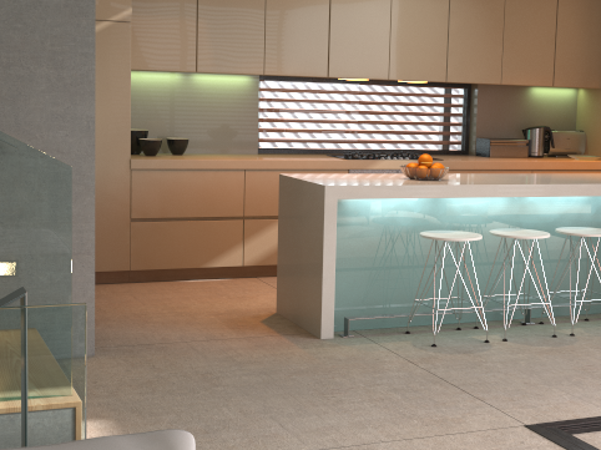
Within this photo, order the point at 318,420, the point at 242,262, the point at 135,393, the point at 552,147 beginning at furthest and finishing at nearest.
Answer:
the point at 552,147, the point at 242,262, the point at 135,393, the point at 318,420

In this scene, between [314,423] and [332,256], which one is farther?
[332,256]

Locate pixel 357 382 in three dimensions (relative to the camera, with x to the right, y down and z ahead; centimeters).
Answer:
(29, 79, 552)

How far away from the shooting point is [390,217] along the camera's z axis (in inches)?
263

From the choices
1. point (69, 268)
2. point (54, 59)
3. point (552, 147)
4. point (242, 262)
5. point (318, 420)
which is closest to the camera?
point (69, 268)

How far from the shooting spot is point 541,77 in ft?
30.6

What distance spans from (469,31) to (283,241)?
9.98 feet

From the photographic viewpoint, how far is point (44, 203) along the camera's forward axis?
4501mm

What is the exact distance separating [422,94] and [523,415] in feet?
16.5

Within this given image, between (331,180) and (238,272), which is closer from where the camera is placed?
(331,180)

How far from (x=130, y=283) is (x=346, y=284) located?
2110mm

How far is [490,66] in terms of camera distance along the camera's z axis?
9.16 m

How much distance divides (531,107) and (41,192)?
620 cm

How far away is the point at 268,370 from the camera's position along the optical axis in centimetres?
573

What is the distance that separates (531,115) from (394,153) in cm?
162

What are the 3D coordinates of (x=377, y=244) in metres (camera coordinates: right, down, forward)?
(0.47, 0.12, 6.68)

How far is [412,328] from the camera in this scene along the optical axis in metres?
6.77

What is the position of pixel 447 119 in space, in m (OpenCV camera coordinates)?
(1.30, -0.94, 9.68)

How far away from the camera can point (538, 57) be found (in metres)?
9.30

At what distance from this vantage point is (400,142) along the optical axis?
31.4 ft

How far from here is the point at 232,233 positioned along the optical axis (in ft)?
27.3

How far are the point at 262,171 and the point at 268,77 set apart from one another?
1059 mm

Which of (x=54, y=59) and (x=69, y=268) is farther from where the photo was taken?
(x=54, y=59)
